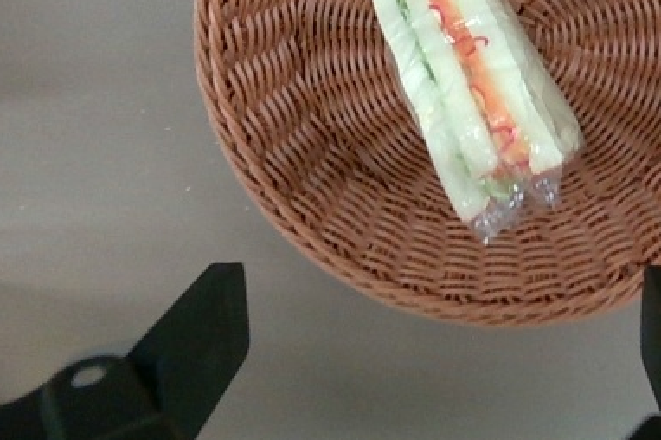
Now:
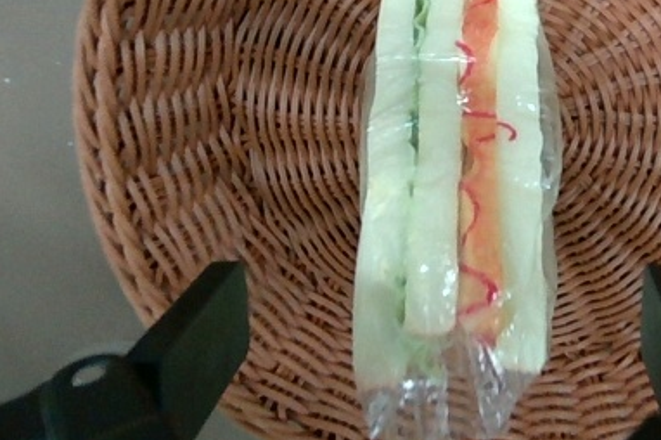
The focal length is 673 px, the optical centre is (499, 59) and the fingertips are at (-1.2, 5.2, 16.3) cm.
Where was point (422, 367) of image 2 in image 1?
[492, 192]
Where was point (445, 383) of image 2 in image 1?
[510, 195]
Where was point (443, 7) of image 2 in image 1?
out of view
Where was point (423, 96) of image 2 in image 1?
[423, 47]
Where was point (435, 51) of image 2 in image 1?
[418, 17]
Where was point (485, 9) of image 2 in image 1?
out of view
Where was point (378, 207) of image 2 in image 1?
[427, 122]
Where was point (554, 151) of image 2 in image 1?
[516, 40]
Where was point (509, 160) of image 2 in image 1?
[489, 56]
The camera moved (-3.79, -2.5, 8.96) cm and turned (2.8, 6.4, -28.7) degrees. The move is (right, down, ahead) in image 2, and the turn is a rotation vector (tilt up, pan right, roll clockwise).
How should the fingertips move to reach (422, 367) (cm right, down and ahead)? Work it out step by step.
In image 1: (492, 192)
Lens distortion: small
With the camera's turn undone = (492, 192) rotated by (-2.8, -6.4, 28.7) degrees = (346, 188)
Shift in y = 188 − 367 = -179 px
Pixels from centre = 188 − 59 = 129 px
Depth = (focal length × move down − pixels from centre × move ahead) ÷ shift = (673 × (-2.5) − 129 × 8.96) ÷ (-179) = (-1682.5 − 1155.84) ÷ (-179) = -2838.34 ÷ (-179) = 15.9 cm
Right of the camera = (x − centre x) × depth ÷ focal length = (422 − 499) × 15.9 ÷ 673 = -1.8 cm
Down from the camera = (y − centre y) × depth ÷ focal length = (367 − 59) × 15.9 ÷ 673 = 7.3 cm
From the fingertips = (right, down, depth) − fingertips = (-1.8, 7.3, 15.9) − (-1.2, 5.2, 16.3) = (-0.6, 2.1, -0.4) cm
Between the fingers? no
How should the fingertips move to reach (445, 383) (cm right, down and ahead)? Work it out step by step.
In image 1: (510, 195)
Lens distortion: small
With the camera's turn undone = (510, 195) rotated by (-2.8, -6.4, 28.7) degrees = (361, 199)
Shift in y = 199 − 383 = -184 px
Pixels from centre = 199 − 59 = 140 px
Depth = (focal length × move down − pixels from centre × move ahead) ÷ shift = (673 × (-2.5) − 140 × 8.96) ÷ (-184) = (-1682.5 − 1254.4) ÷ (-184) = -2936.9 ÷ (-184) = 16.0 cm
Right of the camera = (x − centre x) × depth ÷ focal length = (445 − 499) × 16.0 ÷ 673 = -1.3 cm
Down from the camera = (y − centre y) × depth ÷ focal length = (383 − 59) × 16.0 ÷ 673 = 7.7 cm
From the fingertips = (right, down, depth) − fingertips = (-1.3, 7.7, 16.0) − (-1.2, 5.2, 16.3) = (-0.1, 2.5, -0.3) cm
Between the fingers? no
